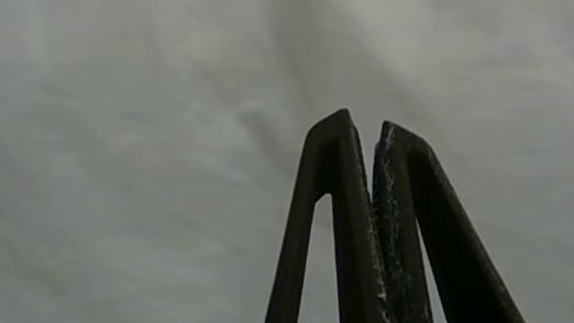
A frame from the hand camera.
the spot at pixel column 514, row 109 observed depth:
288 mm
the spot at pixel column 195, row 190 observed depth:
314 mm
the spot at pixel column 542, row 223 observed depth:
290 mm
